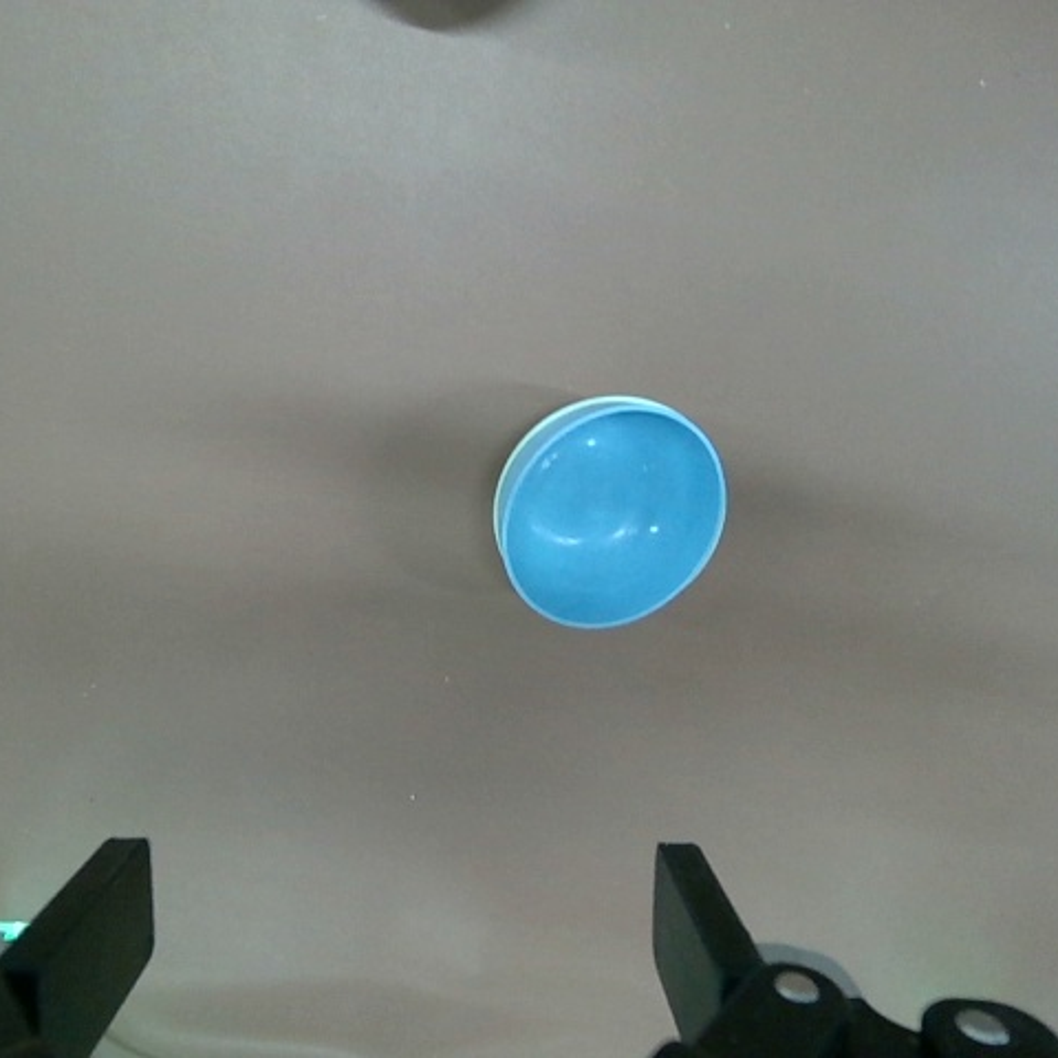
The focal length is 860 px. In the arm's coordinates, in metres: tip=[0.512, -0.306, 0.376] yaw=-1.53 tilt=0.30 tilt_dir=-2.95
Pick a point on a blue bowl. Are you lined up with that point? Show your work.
Blue bowl: at (613, 512)
Going straight down, the gripper lands at: (412, 407)
Gap right in the image ≈ 0.123 m
Gap up in the image ≈ -0.066 m
Image right, in the arm's axes = (cos(yaw), sin(yaw)) = (cos(-1.53), sin(-1.53)) = (0.041, -0.999)
Image up, in the arm's axes = (-sin(yaw), cos(yaw)) = (0.999, 0.041)
Move = gap right × image right + gap up × image up = 0.123 × (0.041, -0.999) + (-0.066) × (0.999, 0.041) = (-0.061, -0.126) m
Goal = tip + move = (0.512, -0.306) + (-0.061, -0.126) = (0.451, -0.432) m
Length of the move = √((-0.061)² + (-0.126)²) = 0.140 m
Lined up (within 0.02 m)? 0.140 ≥ 0.02, so no
